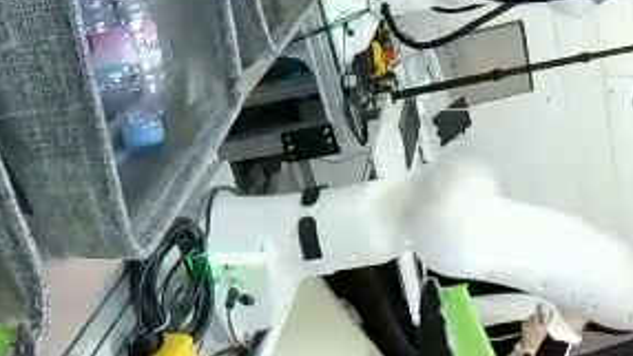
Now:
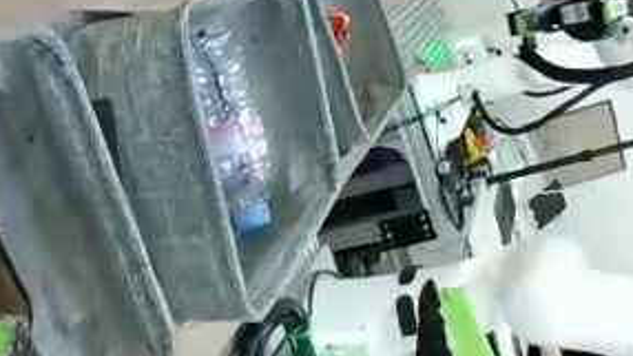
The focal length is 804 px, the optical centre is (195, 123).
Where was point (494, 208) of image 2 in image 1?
[399, 124]
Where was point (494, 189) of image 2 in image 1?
[399, 104]
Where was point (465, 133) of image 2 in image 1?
[373, 46]
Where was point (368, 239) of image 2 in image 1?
[269, 151]
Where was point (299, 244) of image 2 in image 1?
[195, 166]
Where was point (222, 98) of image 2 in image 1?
[112, 0]
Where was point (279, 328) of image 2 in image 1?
[175, 248]
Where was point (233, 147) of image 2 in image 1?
[122, 56]
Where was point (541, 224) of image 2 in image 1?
[443, 141]
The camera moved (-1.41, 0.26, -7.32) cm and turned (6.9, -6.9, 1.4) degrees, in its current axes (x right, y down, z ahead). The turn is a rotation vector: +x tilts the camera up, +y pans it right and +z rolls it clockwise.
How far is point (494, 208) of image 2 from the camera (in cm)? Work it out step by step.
Match in image 1: (399, 124)
Lens distortion: too large to triangulate
Estimated depth ≈ 236.3 cm
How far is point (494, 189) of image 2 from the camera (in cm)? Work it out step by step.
Match in image 1: (399, 104)
Lens distortion: too large to triangulate
Estimated depth ≈ 239.8 cm
